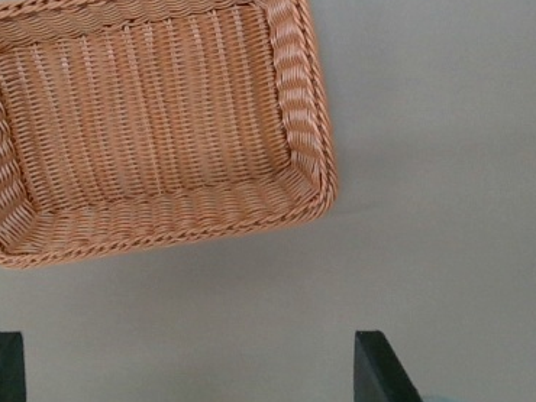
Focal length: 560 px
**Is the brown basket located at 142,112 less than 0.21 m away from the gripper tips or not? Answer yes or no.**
no

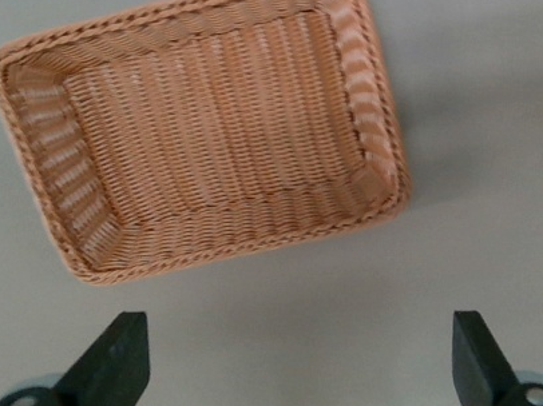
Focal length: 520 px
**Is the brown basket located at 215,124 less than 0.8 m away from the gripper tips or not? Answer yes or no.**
yes

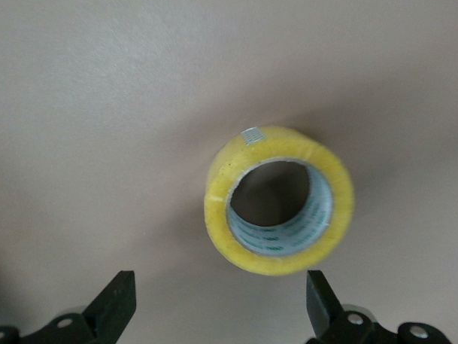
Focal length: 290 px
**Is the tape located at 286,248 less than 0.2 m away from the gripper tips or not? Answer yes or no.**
yes

